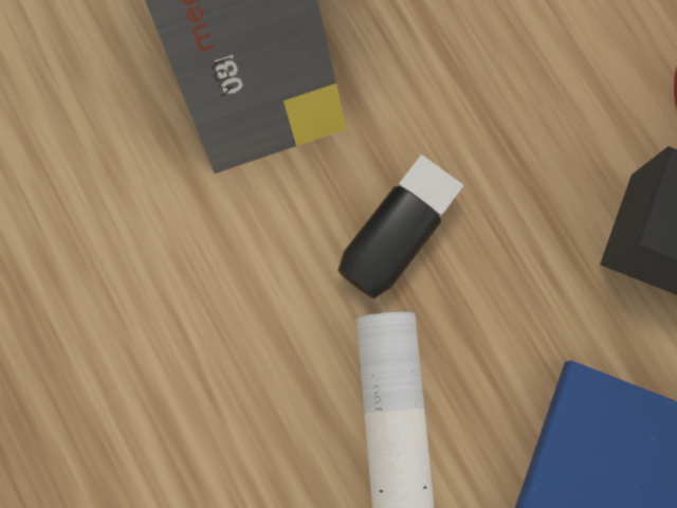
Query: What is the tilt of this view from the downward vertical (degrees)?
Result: 10
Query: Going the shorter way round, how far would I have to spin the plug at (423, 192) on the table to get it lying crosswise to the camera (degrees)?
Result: 53
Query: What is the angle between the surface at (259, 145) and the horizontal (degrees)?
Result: 57
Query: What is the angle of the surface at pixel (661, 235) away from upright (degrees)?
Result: 90
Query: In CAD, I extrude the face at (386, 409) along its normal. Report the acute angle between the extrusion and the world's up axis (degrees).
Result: 18
